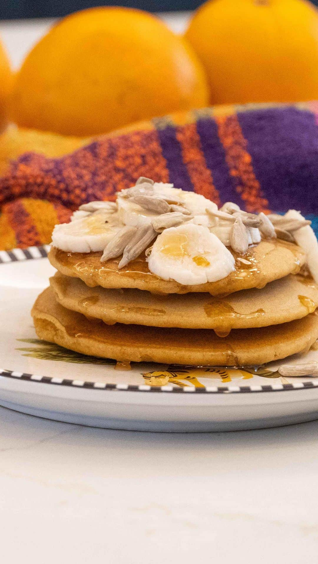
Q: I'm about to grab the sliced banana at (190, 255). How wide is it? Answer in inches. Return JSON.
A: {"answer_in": 0.9}
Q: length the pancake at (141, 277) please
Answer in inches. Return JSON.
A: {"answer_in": 2.7}
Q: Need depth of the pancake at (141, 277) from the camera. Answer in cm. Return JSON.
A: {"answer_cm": 28.0}
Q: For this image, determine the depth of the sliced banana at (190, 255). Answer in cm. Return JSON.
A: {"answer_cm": 28.2}
